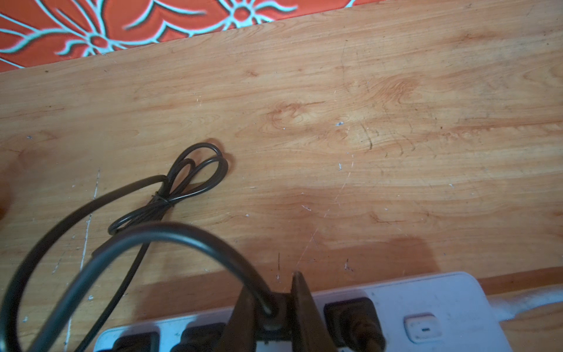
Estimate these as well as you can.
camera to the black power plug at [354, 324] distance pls 8.8 centimeters
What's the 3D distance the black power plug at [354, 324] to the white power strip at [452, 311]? 6.4 centimeters
